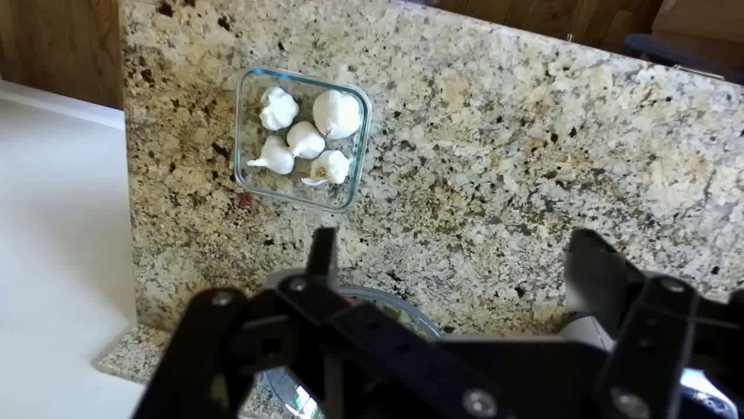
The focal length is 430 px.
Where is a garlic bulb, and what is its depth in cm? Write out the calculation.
Location: (329, 166)
Edge pixels: (310, 168), (349, 165)
Size in the image = √((349 − 310)² + (168 − 165)²) = 39 px
Actual size ≈ 5.4 cm
Depth = focal length × actual size ÷ size in the image = 430 × 5.4 ÷ 39 = 59.5 cm
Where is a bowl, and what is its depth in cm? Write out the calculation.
Location: (329, 196)
Edge pixels: (236, 125), (364, 153)
Size in the image = √((364 − 236)² + (153 − 125)²) = 131 px
Actual size ≈ 18.5 cm
Depth = focal length × actual size ÷ size in the image = 430 × 18.5 ÷ 131 = 60.7 cm
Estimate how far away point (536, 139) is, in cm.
53.1
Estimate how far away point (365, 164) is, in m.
0.587
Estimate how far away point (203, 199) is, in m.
0.659
